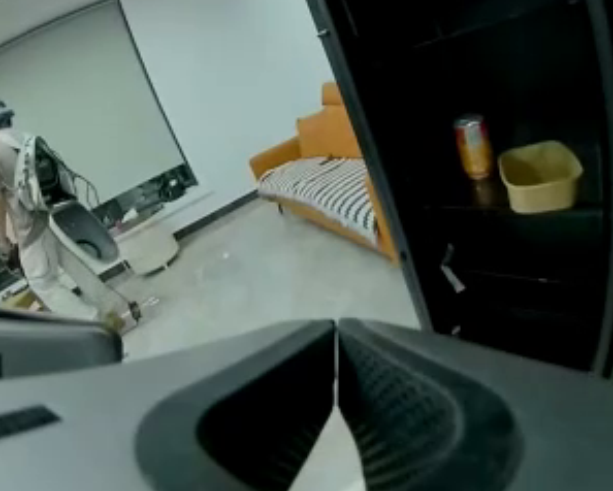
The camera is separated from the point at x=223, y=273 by 209 cm.
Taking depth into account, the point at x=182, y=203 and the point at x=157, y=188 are 32 cm apart.
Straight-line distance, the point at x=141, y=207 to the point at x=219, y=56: 173 cm.
